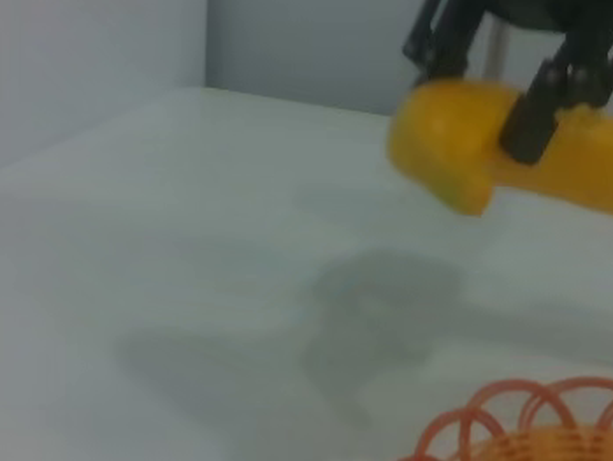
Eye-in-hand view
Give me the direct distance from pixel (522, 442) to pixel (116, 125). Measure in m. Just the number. 0.524
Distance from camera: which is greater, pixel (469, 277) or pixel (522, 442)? pixel (469, 277)
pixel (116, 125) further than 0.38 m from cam Yes.
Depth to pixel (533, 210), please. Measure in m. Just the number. 0.689
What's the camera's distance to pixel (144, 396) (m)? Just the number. 0.436
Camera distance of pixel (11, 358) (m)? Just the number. 0.457
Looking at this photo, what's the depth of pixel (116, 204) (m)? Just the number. 0.647
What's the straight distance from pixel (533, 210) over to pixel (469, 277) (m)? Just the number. 0.127
